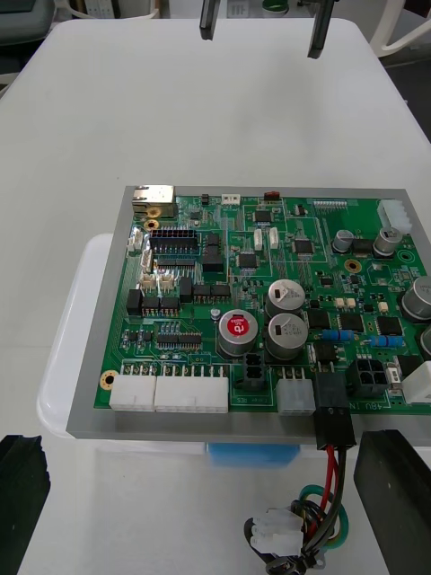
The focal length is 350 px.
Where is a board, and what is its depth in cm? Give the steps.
Pixel: (126, 346)
Endpoints: (116, 301), (399, 307)
Span in the image = sqrt((399 - 116)^2 + (307 - 301)^2) = 283 px
Physical span: about 14.8 cm
Distance = focal length * physical span / span in the image = 350 * 14.8 / 283 = 18.3 cm
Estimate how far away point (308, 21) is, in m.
0.84
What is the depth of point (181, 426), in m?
0.15
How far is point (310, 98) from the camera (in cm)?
62.3
